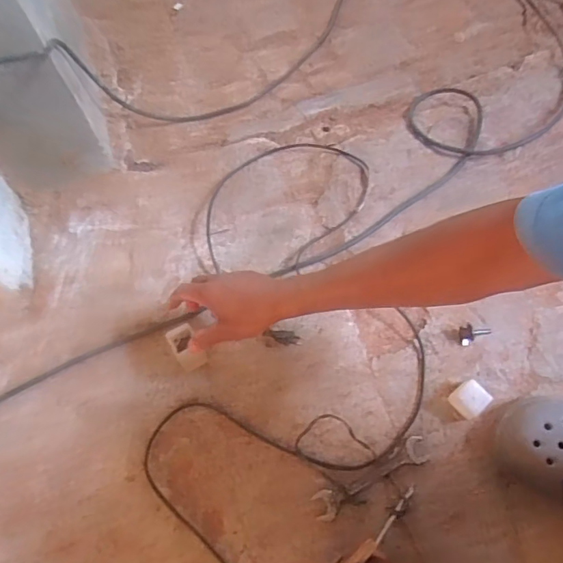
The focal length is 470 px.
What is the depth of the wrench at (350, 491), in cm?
56.0
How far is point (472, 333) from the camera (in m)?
0.60
